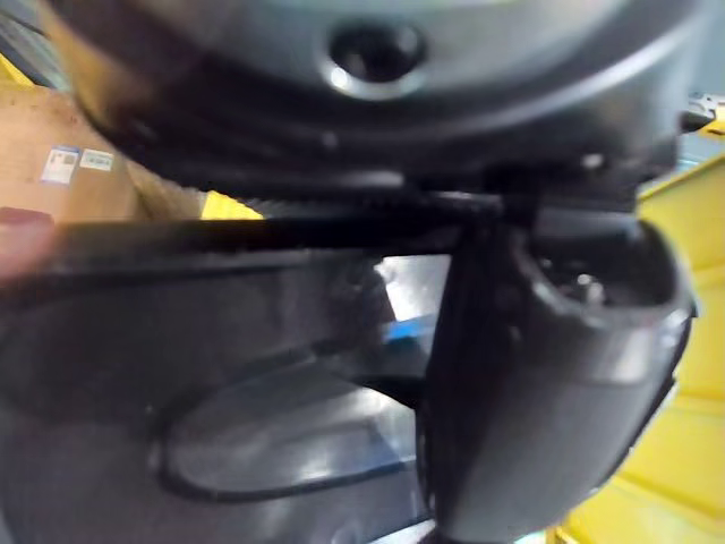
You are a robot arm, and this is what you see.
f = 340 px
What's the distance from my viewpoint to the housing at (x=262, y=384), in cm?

11.8 cm.

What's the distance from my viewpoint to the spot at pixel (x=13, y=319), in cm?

8.0 cm.

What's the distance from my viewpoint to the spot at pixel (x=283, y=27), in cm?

3.9 cm.

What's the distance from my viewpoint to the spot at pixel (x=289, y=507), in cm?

11.5 cm.

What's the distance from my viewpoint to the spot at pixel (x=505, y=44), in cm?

4.0 cm.

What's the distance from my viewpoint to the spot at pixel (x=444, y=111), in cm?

4.4 cm.

